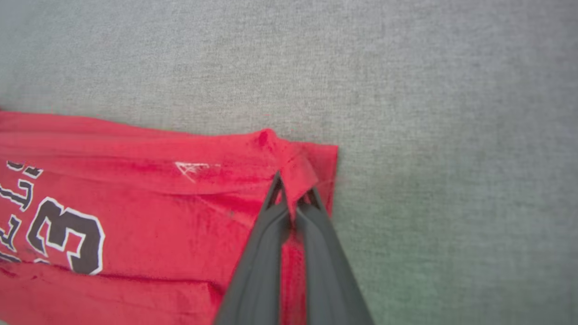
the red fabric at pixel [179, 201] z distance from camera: 13.3 centimeters.
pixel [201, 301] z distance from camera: 11.4 centimeters.
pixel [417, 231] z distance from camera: 10.5 centimeters.
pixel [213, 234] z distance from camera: 12.3 centimeters.
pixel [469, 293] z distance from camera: 9.6 centimeters.
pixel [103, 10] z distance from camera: 20.7 centimeters.
